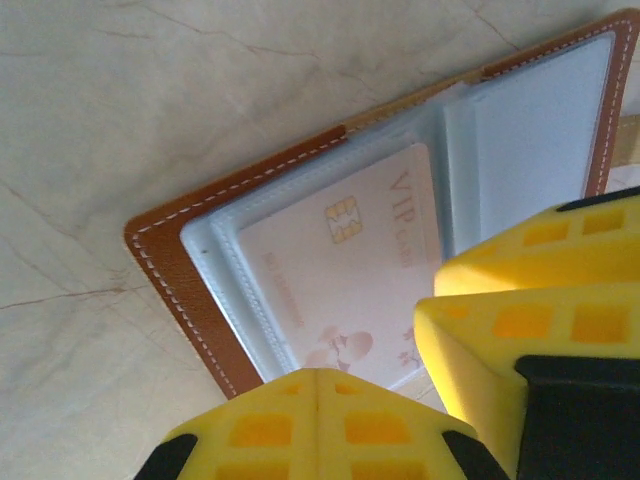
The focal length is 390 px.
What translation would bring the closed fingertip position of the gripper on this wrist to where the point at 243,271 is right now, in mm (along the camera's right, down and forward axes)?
(-19, -28, 6)

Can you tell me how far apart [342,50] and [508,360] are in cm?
7.4

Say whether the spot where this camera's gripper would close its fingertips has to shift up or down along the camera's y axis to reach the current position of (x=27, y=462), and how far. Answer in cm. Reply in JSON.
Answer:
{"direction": "down", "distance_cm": 2.4}

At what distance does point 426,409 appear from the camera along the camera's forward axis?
2.75 inches

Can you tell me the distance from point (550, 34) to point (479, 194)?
0.168 ft

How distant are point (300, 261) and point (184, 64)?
53mm

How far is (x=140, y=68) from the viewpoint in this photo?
0.08 metres

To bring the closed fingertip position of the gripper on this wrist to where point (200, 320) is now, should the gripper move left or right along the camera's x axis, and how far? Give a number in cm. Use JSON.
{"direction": "left", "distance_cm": 3.0}

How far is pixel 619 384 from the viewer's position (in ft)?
0.17

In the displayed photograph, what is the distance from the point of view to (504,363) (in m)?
0.06

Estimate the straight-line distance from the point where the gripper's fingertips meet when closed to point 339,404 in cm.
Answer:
2.1

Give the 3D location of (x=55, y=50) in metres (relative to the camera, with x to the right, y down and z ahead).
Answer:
(-0.046, -0.034, 0.069)

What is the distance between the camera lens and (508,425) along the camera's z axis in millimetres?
64

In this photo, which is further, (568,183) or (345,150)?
(568,183)

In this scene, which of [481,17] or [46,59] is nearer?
[46,59]

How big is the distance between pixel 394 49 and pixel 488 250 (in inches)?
2.20

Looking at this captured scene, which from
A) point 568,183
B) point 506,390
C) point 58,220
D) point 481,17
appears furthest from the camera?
point 568,183

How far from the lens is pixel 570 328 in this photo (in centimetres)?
6.3

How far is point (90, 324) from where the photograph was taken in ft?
0.31

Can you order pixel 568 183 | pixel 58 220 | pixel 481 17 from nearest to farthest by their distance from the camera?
pixel 58 220 → pixel 481 17 → pixel 568 183

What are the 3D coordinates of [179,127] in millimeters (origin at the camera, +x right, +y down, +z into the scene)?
(-29, -24, 84)

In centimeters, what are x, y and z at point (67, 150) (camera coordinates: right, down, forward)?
(-4.9, -1.8, 7.6)

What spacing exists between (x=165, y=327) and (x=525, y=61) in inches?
4.92

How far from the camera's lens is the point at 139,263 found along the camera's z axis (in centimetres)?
9.2

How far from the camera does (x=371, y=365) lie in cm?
13.5

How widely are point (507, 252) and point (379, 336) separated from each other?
5.2 cm
